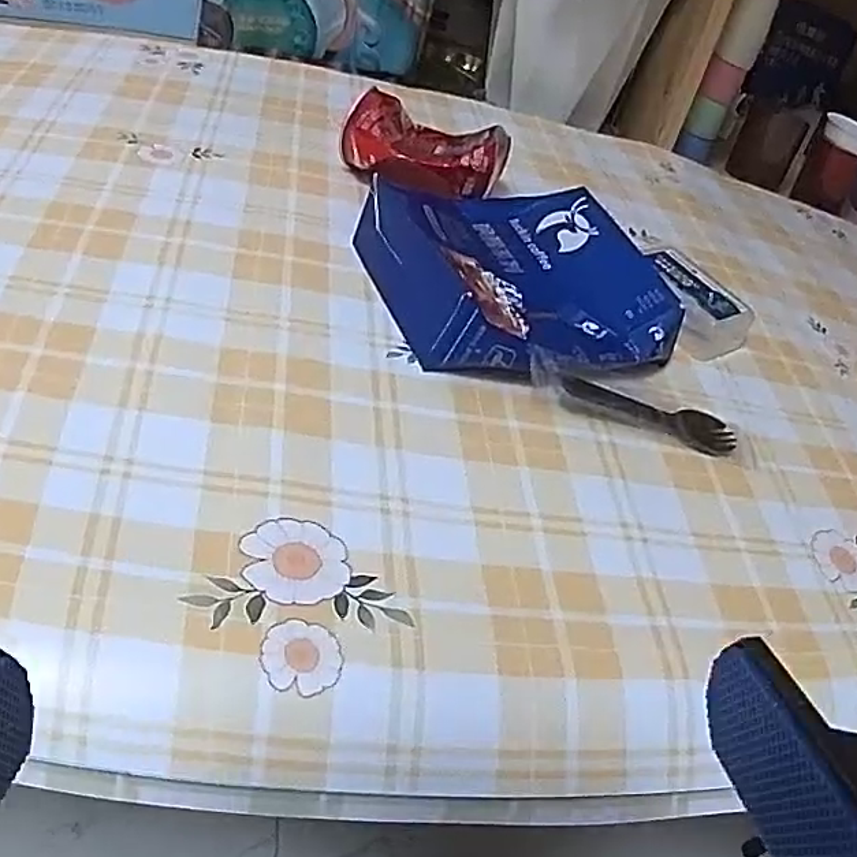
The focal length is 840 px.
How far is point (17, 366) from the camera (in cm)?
32.6
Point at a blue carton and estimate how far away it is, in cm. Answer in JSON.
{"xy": [455, 279], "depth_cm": 37.2}
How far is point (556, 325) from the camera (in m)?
0.422
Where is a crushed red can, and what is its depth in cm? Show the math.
Location: (380, 142)
Endpoints: (345, 124), (500, 173)
Apparent size = √((500 - 345)² + (173 - 124)²) = 163 px
Real size ≈ 9.8 cm
Depth = focal length · real size / apparent size = 840 · 9.8 / 163 = 50.5 cm
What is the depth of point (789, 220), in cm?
71.4
